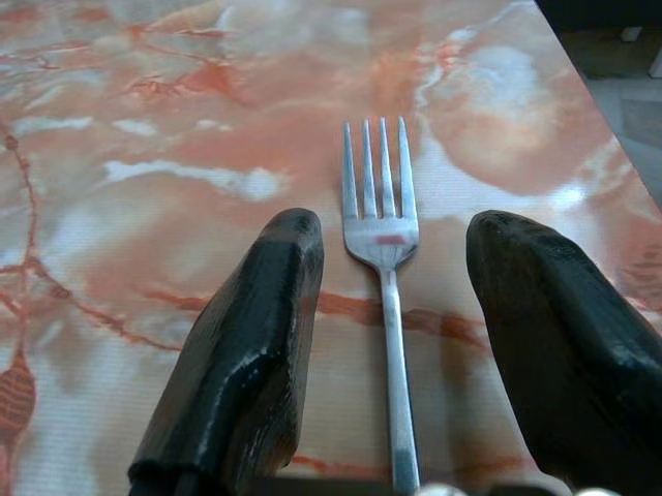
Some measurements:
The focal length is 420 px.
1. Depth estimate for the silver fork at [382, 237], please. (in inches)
4.9 inches
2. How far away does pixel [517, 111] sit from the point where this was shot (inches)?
6.4 inches
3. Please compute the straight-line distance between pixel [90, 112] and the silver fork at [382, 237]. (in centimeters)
15.4 centimeters
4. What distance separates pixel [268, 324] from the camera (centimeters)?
6.0 centimeters
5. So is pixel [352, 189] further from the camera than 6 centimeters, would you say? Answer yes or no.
yes
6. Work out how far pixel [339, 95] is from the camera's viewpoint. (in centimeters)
18.0 centimeters
